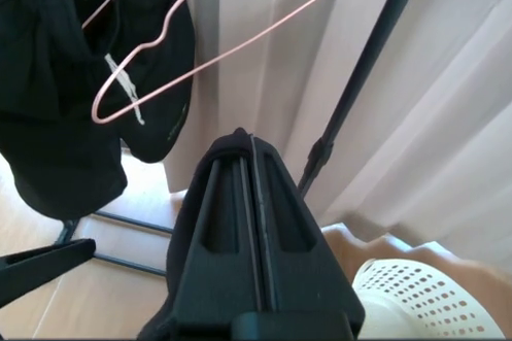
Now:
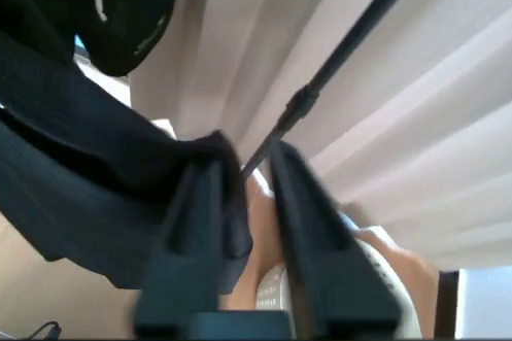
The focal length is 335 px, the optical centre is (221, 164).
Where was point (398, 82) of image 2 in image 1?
[404, 107]
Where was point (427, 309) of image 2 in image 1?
out of view
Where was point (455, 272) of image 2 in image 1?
out of view
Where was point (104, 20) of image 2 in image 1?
[143, 123]
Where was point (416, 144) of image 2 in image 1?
[440, 156]
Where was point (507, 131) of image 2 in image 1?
out of view
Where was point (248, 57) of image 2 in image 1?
[264, 115]
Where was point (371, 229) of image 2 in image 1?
[426, 246]
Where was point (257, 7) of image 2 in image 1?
[261, 74]
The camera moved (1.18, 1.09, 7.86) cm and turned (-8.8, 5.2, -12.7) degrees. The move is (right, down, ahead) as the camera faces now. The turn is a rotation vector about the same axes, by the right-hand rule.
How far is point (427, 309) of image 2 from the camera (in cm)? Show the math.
Match in image 1: out of view, so can't triangulate
Depth by eye ~ 130.3 cm
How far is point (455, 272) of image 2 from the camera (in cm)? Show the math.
Match in image 1: out of view, so can't triangulate
Depth by eye ~ 130.4 cm
